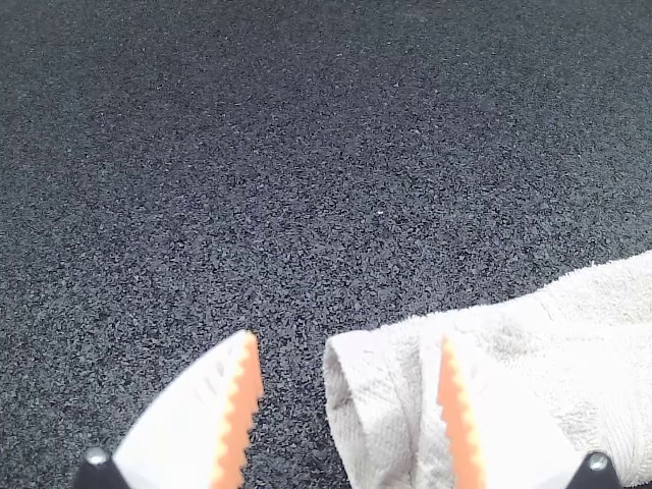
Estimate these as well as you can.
**Please tell me the depth of the point at (335,142) as seen from the camera. Answer in meters. A rough figure will do. Digits only.**
0.27

**For this image, determine the depth of the point at (323,103). Answer in meters. A rough figure will do. Digits only.**
0.29

**From the camera, how far is the point at (239,200)? Answer in meters. A rough figure will do. Digits only.**
0.25

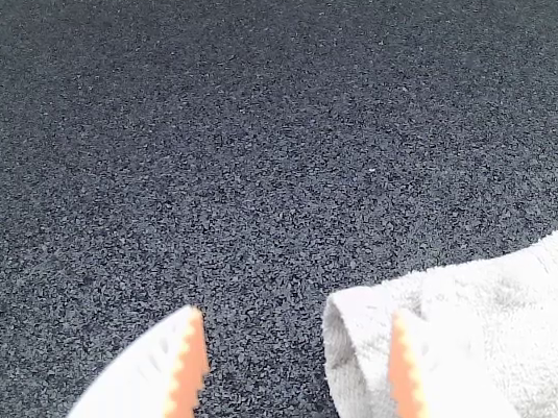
**Please tell me the depth of the towel at (513,333) as seen from the camera. Answer in meters. A rough figure will do. Digits only.**
0.15

**For this image, determine the depth of the point at (417,364). Answer in meters. A rough figure will do. Digits only.**
0.11

**From the camera, how far is the point at (458,163)? Answer in meters. A rough figure will do. Digits only.**
0.25

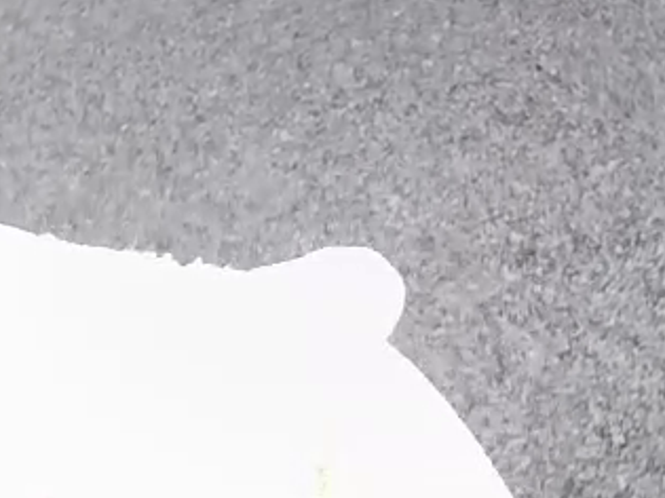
**Please tell me the depth of the point at (653,406) as seen from the camera. Answer in meters. A rough figure will do. Digits only.**
0.25

**For this image, determine the depth of the point at (556,334). Answer in meters. A rough figure will do. Digits only.**
0.26

**From the camera, how far is the point at (340,146)? Answer in meters. A rough figure will do. Digits only.**
0.31

